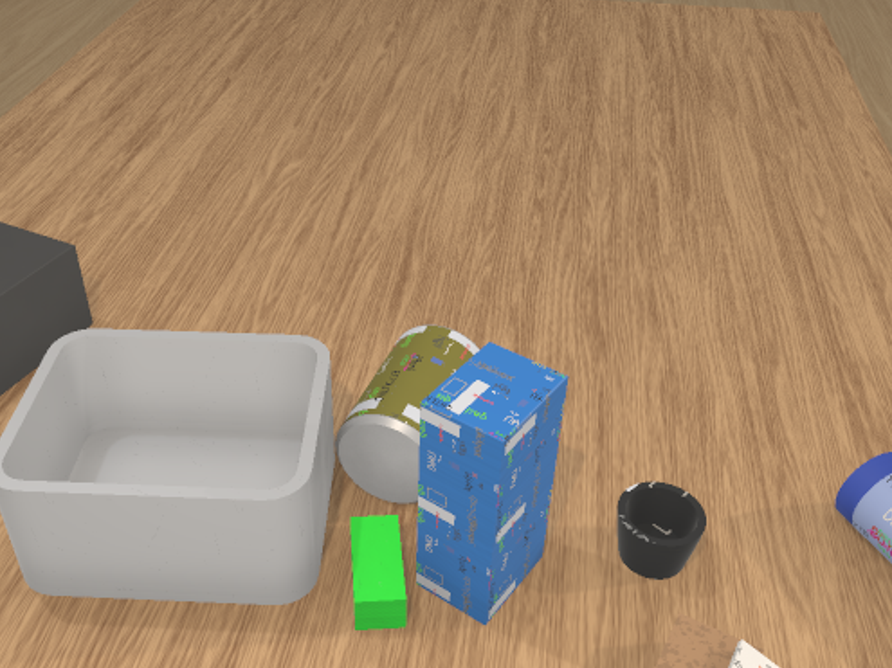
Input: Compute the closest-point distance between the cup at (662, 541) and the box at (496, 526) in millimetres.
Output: 43
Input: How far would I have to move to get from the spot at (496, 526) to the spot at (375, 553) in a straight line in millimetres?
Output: 92
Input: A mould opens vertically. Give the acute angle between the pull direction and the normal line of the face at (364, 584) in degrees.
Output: 0
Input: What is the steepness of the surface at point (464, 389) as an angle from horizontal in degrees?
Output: 0
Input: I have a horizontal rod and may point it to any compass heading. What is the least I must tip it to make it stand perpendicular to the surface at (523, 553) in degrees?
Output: 0
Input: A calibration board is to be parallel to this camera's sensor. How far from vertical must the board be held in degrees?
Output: 37
